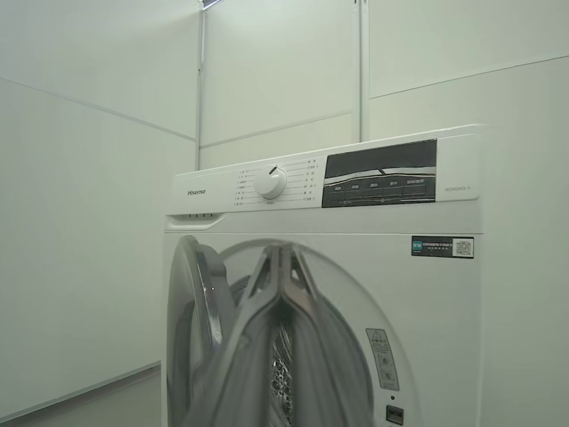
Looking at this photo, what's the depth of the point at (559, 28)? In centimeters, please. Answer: The depth of the point at (559, 28) is 76.6 centimeters.
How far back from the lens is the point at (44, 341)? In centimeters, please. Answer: The distance between the lens and the point at (44, 341) is 103.6 centimeters.
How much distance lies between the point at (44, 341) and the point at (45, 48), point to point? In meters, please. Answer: From the point at (44, 341) to the point at (45, 48) it is 1.046 meters.
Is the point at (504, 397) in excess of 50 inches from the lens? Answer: no
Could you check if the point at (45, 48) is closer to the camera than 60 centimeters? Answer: no
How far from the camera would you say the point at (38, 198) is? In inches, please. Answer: The point at (38, 198) is at a depth of 39.1 inches.
